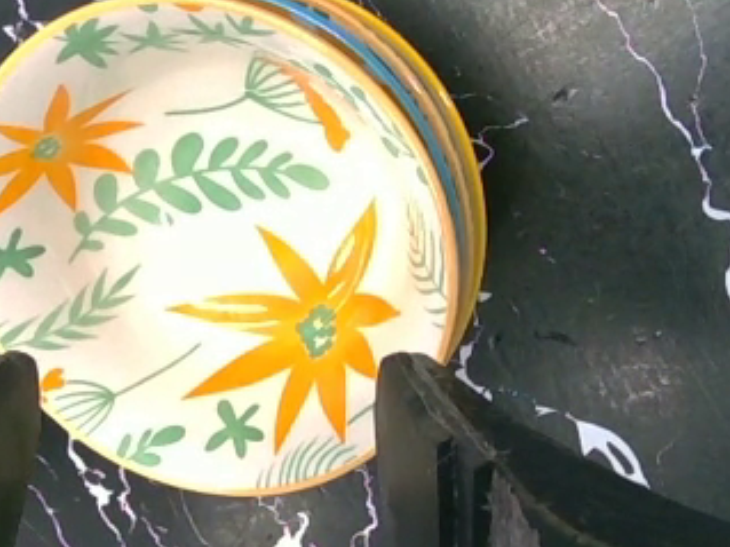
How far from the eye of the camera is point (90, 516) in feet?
1.140

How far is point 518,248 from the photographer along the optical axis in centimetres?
26.8

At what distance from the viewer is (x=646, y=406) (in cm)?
26.7

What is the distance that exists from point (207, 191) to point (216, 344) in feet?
0.139

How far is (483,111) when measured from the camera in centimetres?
26.2

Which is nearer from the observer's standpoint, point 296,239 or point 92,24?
point 92,24

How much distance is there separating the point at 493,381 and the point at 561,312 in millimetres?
30

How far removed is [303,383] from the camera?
0.768 ft

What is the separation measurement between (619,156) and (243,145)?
0.102 meters

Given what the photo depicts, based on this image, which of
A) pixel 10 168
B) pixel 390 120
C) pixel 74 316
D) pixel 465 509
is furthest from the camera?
pixel 74 316

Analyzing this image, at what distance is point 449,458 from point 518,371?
17.2cm

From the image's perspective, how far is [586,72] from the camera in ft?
0.823

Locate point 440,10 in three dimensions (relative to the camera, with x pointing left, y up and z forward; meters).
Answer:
(-0.021, 0.075, 0.259)

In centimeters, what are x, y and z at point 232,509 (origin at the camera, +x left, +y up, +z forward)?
(4.8, -8.5, 32.3)

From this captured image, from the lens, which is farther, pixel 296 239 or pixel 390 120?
pixel 296 239

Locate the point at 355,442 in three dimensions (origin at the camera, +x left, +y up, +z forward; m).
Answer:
(0.003, -0.039, 0.210)

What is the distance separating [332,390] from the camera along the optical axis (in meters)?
0.225

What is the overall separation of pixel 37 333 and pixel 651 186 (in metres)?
0.168

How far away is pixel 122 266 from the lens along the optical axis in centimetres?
24.4

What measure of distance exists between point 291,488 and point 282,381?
32 millimetres

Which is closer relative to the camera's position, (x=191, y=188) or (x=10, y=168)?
(x=10, y=168)

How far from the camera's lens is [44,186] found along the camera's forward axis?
221 millimetres

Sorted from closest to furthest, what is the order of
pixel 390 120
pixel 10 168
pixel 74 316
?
pixel 390 120
pixel 10 168
pixel 74 316
